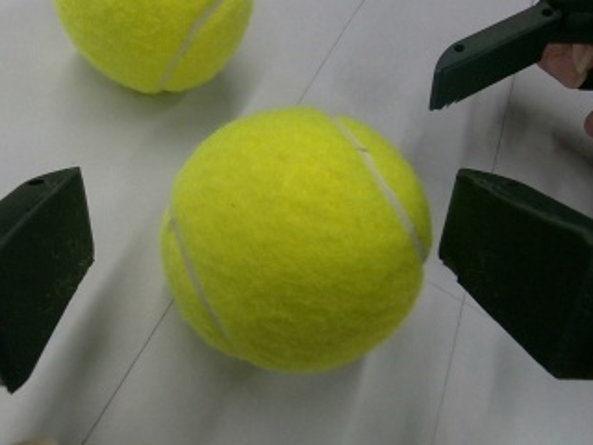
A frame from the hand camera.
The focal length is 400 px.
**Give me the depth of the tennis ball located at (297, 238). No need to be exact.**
0.07 metres.

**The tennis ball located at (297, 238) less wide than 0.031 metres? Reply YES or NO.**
NO.

